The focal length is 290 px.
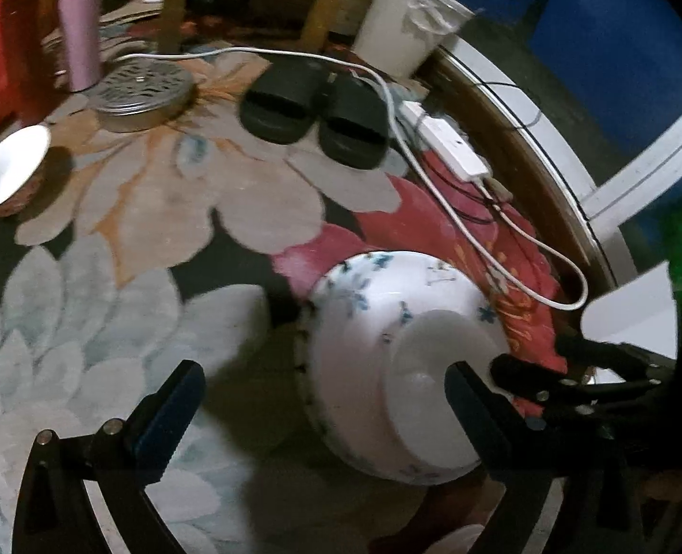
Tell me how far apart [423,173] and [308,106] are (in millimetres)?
179

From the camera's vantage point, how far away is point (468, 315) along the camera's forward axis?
259 mm

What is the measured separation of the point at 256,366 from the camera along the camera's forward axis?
0.687 ft

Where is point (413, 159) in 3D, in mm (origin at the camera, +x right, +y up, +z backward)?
(102, 166, -381)

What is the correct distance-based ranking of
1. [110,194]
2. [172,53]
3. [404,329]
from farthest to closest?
[172,53]
[110,194]
[404,329]

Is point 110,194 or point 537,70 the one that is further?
point 537,70

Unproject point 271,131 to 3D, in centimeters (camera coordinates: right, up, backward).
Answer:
(-7.8, 16.8, -30.0)

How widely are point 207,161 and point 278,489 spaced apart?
0.311 meters

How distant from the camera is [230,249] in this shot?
241 millimetres

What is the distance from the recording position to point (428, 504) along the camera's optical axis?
19.6 cm

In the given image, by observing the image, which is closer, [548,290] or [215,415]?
[215,415]

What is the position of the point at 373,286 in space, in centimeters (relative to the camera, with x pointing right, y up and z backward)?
(2.6, -0.7, -24.0)

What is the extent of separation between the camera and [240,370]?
0.204m

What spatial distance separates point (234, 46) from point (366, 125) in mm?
339

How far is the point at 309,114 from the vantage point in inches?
12.54

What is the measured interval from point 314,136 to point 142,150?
0.695 ft

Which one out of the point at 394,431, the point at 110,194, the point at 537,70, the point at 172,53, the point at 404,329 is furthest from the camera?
the point at 537,70

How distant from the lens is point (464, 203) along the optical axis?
0.417m

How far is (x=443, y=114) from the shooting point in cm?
46.6

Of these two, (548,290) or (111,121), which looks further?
(548,290)

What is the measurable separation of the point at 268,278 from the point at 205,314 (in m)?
0.062

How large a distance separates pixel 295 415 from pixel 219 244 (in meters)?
0.156

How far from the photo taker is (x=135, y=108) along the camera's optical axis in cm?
22.0
